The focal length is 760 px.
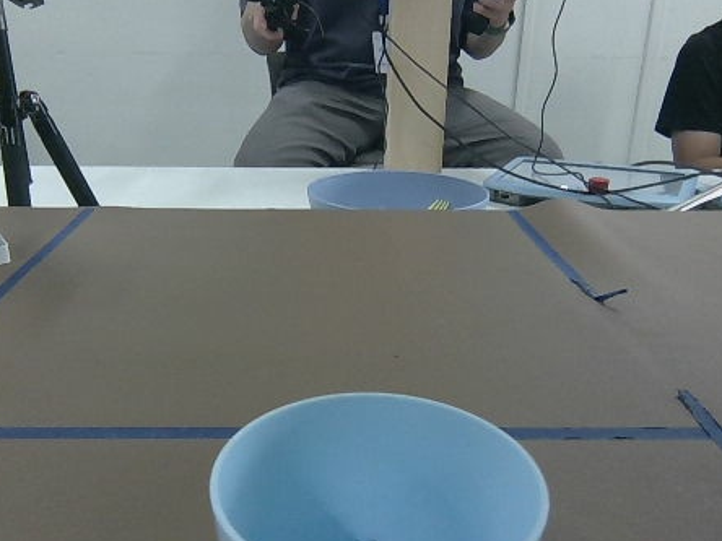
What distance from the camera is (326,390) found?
15.23 inches

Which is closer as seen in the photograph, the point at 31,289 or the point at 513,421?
the point at 513,421

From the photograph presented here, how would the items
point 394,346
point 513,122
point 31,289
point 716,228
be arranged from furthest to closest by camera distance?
point 513,122 → point 716,228 → point 31,289 → point 394,346

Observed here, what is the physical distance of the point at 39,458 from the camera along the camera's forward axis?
0.321 m

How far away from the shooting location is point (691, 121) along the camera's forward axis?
166.8 centimetres

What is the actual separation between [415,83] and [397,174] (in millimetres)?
402

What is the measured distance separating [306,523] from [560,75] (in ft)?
8.446

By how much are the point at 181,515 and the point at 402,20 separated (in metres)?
1.083

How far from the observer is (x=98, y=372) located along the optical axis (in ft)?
1.305

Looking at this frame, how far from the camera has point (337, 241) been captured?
62.8cm

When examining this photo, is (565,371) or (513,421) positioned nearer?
(513,421)

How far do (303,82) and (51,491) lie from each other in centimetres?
143.5

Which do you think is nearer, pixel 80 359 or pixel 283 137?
pixel 80 359

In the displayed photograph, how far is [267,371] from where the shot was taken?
406 mm

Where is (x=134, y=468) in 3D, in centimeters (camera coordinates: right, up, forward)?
(-9.7, -8.5, 31.6)

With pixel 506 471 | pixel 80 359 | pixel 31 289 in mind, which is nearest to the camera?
pixel 506 471

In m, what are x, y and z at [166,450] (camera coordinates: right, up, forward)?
(-0.087, -0.080, 0.330)

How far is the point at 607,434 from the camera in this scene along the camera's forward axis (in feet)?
1.171

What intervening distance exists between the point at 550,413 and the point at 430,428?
18.7 centimetres

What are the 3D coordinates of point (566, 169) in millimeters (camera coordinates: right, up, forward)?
(338, 165, 1274)

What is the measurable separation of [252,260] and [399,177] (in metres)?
0.371

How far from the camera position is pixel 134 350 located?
0.425m

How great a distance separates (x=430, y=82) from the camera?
4.161 ft
